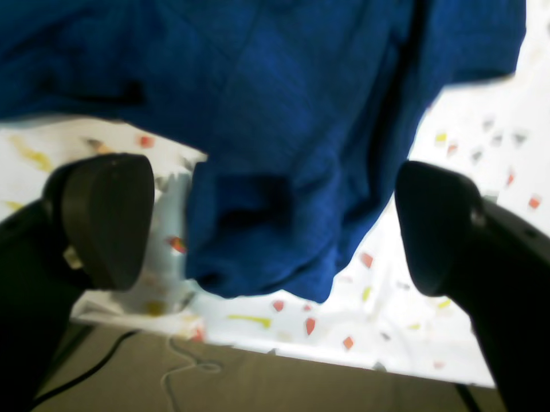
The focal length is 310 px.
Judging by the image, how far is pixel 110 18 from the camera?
0.150 metres

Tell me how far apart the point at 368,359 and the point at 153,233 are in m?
0.161

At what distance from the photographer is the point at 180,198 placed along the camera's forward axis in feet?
0.618

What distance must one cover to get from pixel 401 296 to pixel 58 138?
0.230m

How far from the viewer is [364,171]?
158 millimetres

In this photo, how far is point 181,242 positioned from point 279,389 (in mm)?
1186

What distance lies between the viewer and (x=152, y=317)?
0.196 m

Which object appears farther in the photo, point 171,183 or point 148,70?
point 171,183

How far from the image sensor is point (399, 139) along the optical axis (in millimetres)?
157

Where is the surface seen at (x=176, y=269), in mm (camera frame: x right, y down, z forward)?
(-63, 40, 200)

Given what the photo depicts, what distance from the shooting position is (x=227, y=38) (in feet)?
0.485

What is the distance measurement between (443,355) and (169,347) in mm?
1108

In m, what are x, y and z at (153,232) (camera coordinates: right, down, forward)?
(-0.075, 0.017, 0.194)

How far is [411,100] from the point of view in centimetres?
16.4

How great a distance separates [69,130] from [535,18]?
0.848 ft

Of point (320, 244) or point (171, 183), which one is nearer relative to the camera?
point (320, 244)

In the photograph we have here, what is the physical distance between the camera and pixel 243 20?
5.79 inches

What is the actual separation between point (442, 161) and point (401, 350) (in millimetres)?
126

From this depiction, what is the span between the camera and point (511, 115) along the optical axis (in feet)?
0.580

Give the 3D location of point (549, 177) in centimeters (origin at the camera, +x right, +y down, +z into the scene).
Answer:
(16.2, -1.7, 18.6)

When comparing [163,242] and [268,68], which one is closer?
[268,68]
